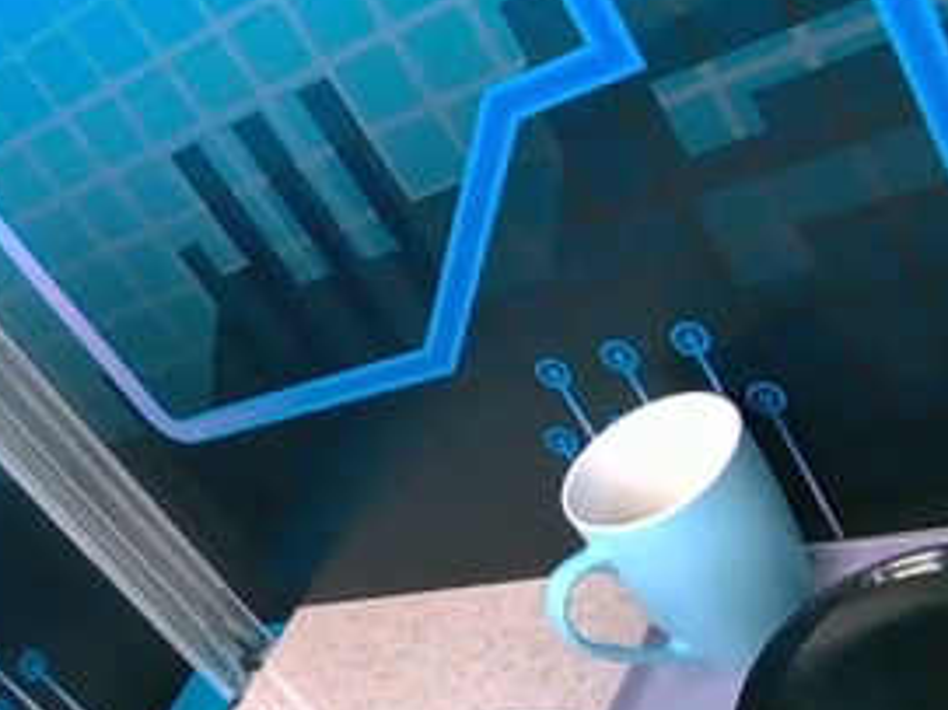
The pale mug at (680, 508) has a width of 0.097m.
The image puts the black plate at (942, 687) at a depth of 0.521m.
